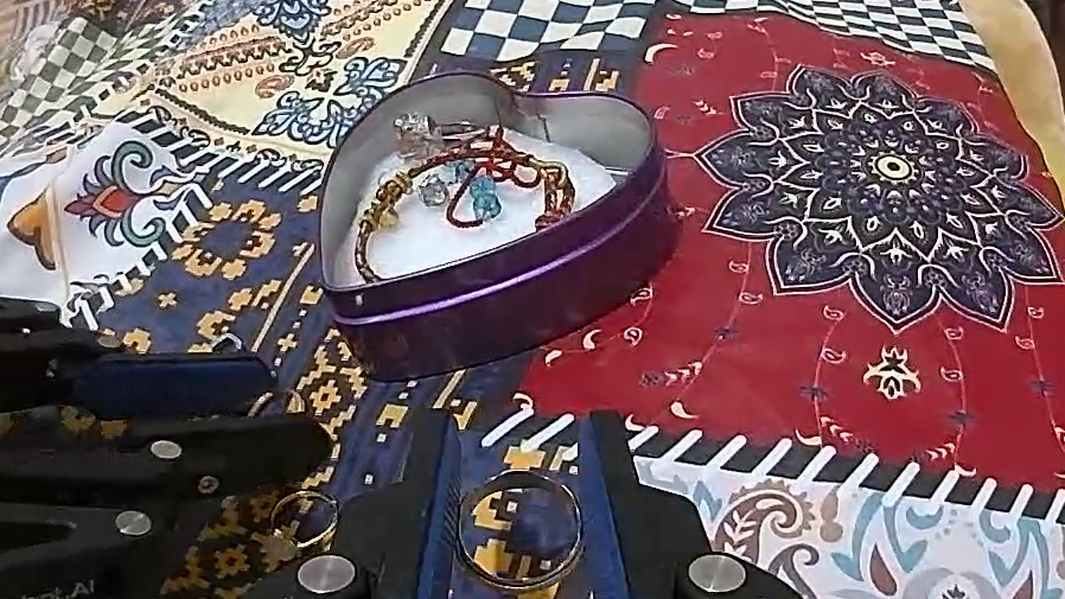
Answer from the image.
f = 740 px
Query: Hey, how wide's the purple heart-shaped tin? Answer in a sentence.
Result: It measures about 0.094 metres.
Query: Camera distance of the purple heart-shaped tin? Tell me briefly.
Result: Roughly 0.172 metres from the viewpoint.
